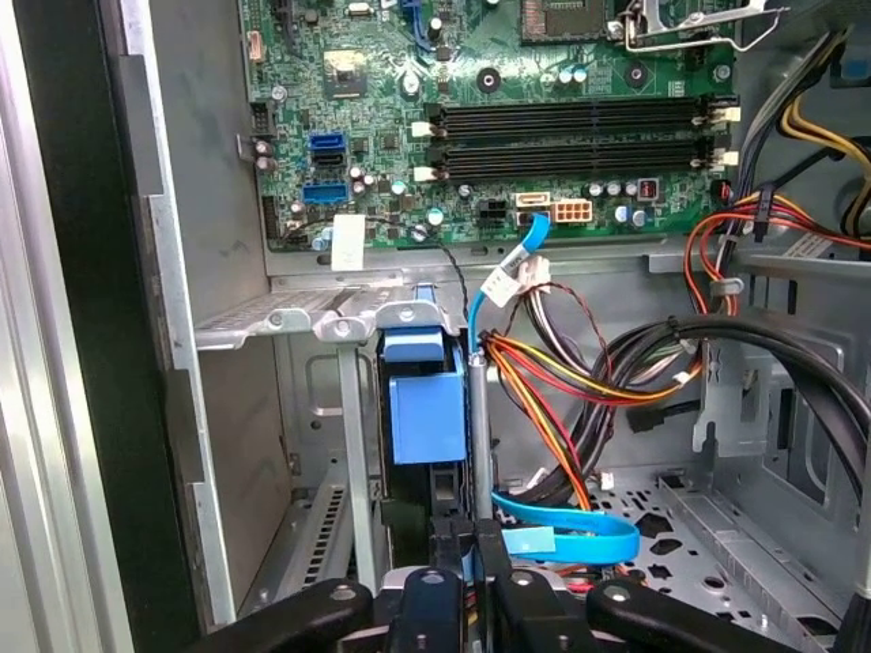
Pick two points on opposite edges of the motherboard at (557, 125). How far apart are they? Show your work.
Physical span ≈ 23.8 cm
Edges: (252, 125), (727, 125)
Span in pixels = 727 - 252 = 475 px
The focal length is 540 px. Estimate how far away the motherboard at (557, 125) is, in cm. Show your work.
Depth = focal length · physical span / span in pixels = 540 · 23.8 / 475 = 27.1 cm
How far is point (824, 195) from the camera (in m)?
0.296
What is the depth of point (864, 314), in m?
0.201
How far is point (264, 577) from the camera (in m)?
0.238
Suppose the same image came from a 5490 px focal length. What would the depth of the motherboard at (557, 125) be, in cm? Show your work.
Depth = focal length · physical span / span in pixels = 5490 · 23.8 / 475 = 275.1 cm
